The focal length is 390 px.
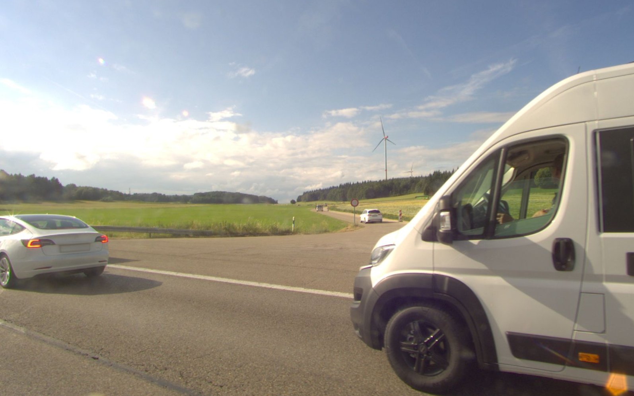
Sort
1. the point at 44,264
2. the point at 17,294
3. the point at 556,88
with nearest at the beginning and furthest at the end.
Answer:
the point at 556,88, the point at 17,294, the point at 44,264

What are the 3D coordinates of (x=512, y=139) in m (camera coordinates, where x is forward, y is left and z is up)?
(2.88, -1.47, 0.42)

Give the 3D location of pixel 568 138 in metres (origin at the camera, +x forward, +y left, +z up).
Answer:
(2.64, -1.76, 0.40)

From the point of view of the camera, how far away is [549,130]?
2722mm

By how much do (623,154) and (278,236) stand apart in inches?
854

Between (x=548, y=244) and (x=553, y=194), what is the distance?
1.15ft

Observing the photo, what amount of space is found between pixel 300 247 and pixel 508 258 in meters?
13.3

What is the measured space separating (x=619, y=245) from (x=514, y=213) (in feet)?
2.14

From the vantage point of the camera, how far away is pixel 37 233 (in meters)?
8.12

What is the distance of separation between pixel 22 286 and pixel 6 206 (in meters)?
9.13

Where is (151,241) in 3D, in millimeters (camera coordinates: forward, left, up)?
(20193, 8338, -2137)

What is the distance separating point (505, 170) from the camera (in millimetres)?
2854

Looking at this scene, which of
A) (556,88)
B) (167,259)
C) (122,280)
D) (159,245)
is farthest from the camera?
(159,245)

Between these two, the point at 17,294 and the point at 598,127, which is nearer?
the point at 598,127

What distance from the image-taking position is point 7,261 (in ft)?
26.9

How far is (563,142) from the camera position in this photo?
2701 mm

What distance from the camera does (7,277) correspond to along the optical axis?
322 inches

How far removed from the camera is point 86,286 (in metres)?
8.01

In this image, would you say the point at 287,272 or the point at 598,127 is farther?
the point at 287,272

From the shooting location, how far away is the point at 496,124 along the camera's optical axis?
2841mm

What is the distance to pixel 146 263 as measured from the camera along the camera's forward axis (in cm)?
1138

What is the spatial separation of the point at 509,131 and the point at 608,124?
62 centimetres

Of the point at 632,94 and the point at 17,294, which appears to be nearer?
the point at 632,94
